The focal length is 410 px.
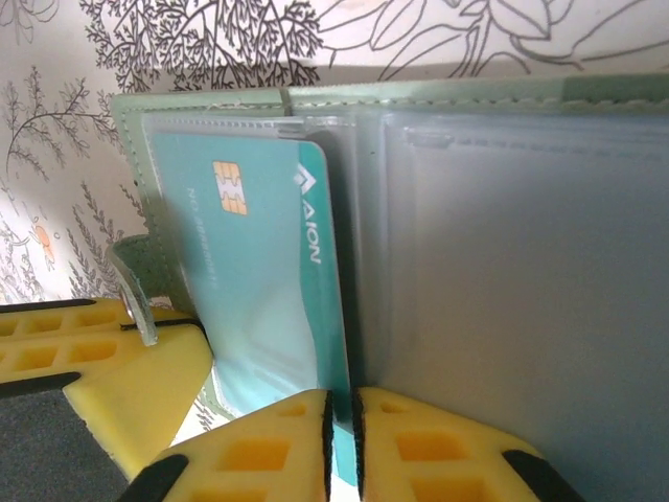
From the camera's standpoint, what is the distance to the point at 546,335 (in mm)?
60

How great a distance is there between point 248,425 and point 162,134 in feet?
0.219

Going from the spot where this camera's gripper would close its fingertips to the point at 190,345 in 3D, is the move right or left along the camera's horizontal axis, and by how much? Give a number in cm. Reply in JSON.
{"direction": "left", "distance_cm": 4.3}

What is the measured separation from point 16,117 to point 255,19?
0.468 feet

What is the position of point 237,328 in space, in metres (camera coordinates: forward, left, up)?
(0.106, 0.026, -0.020)

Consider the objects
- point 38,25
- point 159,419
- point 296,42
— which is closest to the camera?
point 296,42

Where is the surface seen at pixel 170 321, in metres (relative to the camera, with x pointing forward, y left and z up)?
(0.119, 0.049, -0.021)

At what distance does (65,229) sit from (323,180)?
0.513 ft

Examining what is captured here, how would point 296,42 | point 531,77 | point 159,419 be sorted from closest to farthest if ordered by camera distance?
point 531,77
point 296,42
point 159,419

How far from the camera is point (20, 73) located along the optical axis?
14.6 centimetres

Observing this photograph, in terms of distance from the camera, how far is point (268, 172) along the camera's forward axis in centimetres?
7.7

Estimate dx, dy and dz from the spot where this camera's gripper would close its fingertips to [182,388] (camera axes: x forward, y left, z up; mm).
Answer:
(19, 44, -2)

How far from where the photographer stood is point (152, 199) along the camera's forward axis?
0.109 meters

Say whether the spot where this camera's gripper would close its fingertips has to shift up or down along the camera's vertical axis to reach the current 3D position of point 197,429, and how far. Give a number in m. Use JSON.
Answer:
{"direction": "down", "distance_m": 0.038}

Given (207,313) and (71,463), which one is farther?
(207,313)

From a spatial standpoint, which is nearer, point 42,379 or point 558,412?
point 558,412

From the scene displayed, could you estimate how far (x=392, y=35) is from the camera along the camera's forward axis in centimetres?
6.3

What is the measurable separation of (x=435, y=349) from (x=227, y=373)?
0.072m

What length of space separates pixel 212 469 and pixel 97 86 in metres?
0.111

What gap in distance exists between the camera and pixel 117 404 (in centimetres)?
9.5

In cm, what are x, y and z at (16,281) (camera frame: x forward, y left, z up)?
(26.0, 20.7, -2.0)

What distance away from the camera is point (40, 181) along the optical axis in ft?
0.564

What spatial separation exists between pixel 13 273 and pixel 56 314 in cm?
18.6

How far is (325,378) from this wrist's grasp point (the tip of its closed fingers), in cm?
0.8

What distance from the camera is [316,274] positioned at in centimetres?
7.9

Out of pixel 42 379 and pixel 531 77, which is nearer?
pixel 531 77

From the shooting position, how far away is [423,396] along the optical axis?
81mm
